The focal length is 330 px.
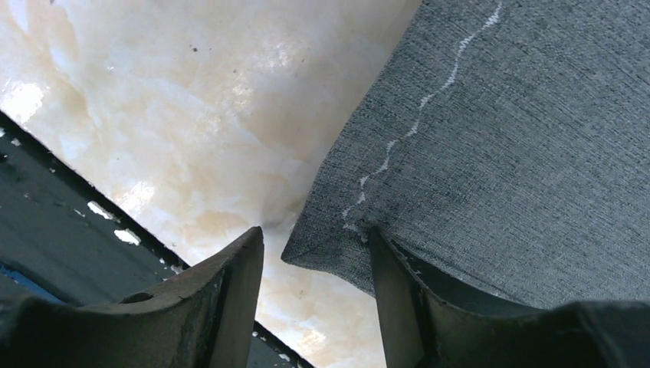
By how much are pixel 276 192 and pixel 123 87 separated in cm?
7.3

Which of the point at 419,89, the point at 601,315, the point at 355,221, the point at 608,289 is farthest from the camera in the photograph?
the point at 608,289

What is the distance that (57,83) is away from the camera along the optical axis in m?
0.129

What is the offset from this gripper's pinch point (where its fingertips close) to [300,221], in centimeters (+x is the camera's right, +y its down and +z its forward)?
(-0.6, -0.5, -0.7)

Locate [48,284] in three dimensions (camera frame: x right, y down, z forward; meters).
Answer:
(-0.141, 0.050, 0.167)

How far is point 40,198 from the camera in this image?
5.82 inches

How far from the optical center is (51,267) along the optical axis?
6.42 inches

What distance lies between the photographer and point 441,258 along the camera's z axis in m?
0.157

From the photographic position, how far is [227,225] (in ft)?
0.511

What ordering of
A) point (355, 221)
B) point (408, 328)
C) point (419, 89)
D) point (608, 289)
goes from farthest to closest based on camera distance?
point (608, 289), point (355, 221), point (419, 89), point (408, 328)

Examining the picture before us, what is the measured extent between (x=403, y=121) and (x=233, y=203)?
82 mm

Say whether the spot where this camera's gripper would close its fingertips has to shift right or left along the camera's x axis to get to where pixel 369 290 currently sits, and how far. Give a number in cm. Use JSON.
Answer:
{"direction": "right", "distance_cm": 2.6}

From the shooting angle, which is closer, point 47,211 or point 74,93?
point 74,93

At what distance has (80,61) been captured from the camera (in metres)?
0.125

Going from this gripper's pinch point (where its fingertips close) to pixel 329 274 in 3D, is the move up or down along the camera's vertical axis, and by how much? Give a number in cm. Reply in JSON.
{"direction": "down", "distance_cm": 2.4}

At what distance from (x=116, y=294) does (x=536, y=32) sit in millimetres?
221

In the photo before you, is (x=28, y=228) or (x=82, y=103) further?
(x=28, y=228)

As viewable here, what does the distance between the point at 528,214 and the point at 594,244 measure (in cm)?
3.9

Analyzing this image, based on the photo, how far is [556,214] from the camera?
0.147m

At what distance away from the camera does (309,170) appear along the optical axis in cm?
14.4

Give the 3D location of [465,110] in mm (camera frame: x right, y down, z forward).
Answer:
(54, -29, 127)

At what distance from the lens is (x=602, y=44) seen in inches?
4.61

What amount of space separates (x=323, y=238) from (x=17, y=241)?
0.479 ft

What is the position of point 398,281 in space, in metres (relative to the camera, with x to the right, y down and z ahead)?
(0.021, 0.028, 0.095)

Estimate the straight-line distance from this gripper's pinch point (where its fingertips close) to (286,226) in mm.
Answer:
16

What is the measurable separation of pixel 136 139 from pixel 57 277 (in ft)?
0.299

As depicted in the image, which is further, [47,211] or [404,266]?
[47,211]
